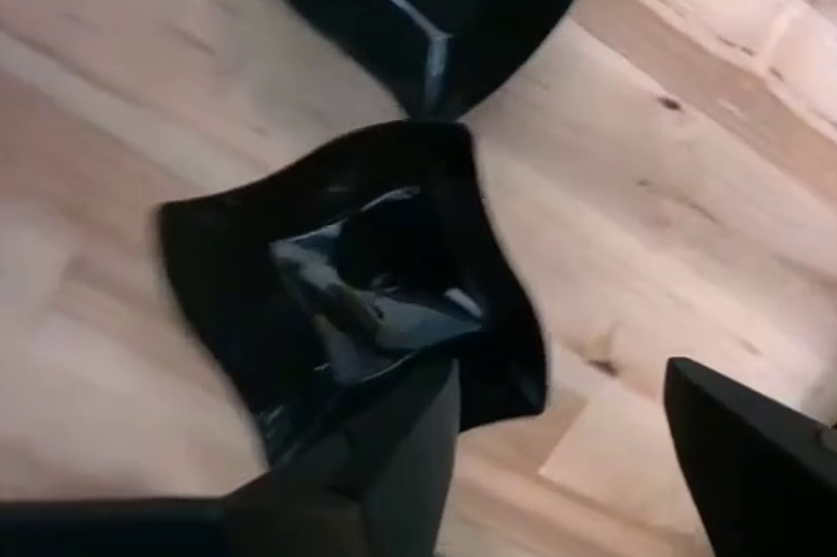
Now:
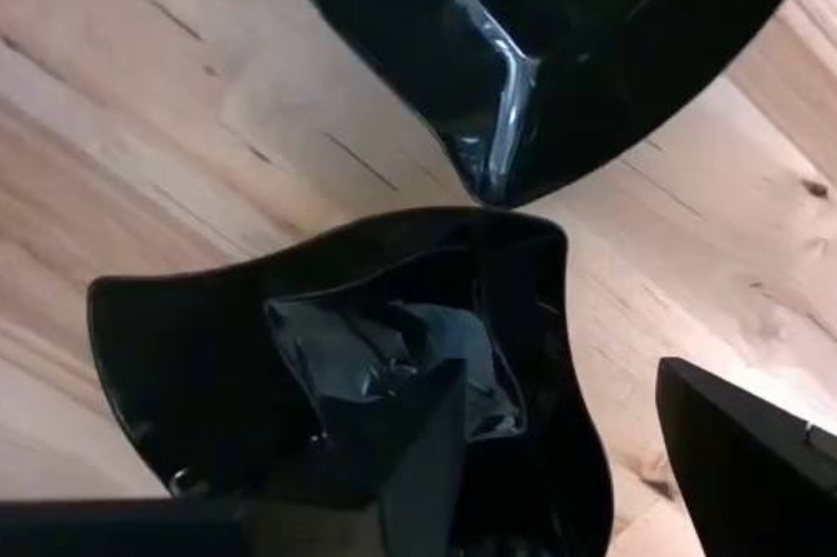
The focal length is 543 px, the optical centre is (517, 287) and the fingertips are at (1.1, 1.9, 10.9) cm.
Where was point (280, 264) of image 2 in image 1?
[278, 189]
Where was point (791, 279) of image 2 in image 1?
[669, 176]
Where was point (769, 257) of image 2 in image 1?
[648, 160]
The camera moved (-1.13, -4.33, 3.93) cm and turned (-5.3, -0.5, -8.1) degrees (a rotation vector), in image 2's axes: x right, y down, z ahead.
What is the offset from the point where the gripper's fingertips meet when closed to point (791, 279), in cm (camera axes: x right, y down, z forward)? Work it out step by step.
In image 1: (669, 176)
Lens distortion: small
Without the rotation = (669, 176) rotated by (5.3, 0.5, 8.1) degrees = (696, 146)
Parallax in y = 146 − 279 = -133 px
Pixels from centre = 146 − 287 = -141 px
Depth = (focal length × move down − pixels from centre × move ahead) ÷ parallax = (543 × (-4.33) − (-141) × 3.93) ÷ (-133) = (-2351.19 − (-554.13)) ÷ (-133) = -1797.06 ÷ (-133) = 13.5 cm
Right of the camera = (x − centre x) × depth ÷ focal length = (791 − 517) × 13.5 ÷ 543 = 6.8 cm
Down from the camera = (y − centre y) × depth ÷ focal length = (279 − 287) × 13.5 ÷ 543 = -0.2 cm
Offset = (right, down, depth) − fingertips = (6.8, -0.2, 13.5) − (1.1, 1.9, 10.9) = (5.7, -2.1, 2.6) cm
Between the fingers? no
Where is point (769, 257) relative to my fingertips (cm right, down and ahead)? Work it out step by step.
In image 1: (648, 160)
Lens distortion: small
Without the rotation = (648, 160) rotated by (5.3, 0.5, 8.1) degrees = (677, 126)
Parallax in y = 126 − 257 = -131 px
Pixels from centre = 126 − 287 = -161 px
Depth = (focal length × move down − pixels from centre × move ahead) ÷ parallax = (543 × (-4.33) − (-161) × 3.93) ÷ (-131) = (-2351.19 − (-632.73)) ÷ (-131) = -1718.46 ÷ (-131) = 13.1 cm
Right of the camera = (x − centre x) × depth ÷ focal length = (769 − 517) × 13.1 ÷ 543 = 6.1 cm
Down from the camera = (y − centre y) × depth ÷ focal length = (257 − 287) × 13.1 ÷ 543 = -0.7 cm
Offset = (right, down, depth) − fingertips = (6.1, -0.7, 13.1) − (1.1, 1.9, 10.9) = (5.0, -2.6, 2.2) cm
Between the fingers? no
